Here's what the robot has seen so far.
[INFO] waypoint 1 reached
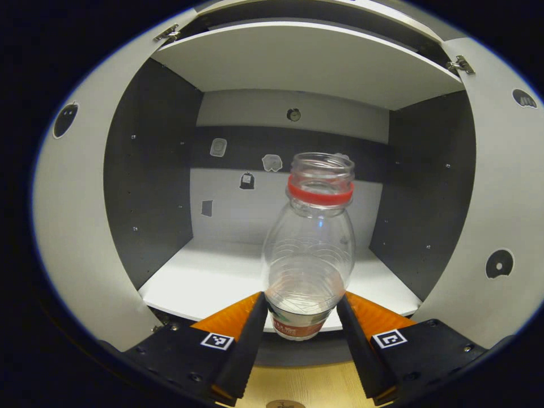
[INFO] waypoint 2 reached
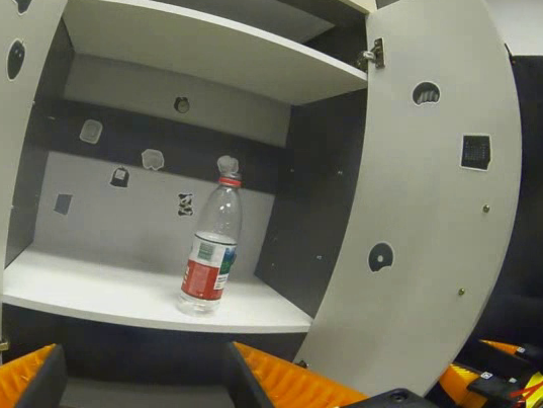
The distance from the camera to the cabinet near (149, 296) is 44.8 centimetres.
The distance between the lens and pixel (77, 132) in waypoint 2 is 53.1 centimetres.
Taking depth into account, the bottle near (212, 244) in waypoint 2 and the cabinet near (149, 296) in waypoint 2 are 14.7 centimetres apart.
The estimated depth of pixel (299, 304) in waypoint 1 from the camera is 10.9 centimetres.
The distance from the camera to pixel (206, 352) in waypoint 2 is 62.7 centimetres.
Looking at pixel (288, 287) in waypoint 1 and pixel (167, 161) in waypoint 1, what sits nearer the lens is pixel (288, 287) in waypoint 1.
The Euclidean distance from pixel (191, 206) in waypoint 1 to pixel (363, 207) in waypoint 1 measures 45.3 centimetres.
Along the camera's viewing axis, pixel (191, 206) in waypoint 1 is 45.1 centimetres out.
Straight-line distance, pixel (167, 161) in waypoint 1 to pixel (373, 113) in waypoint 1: 51.7 centimetres.
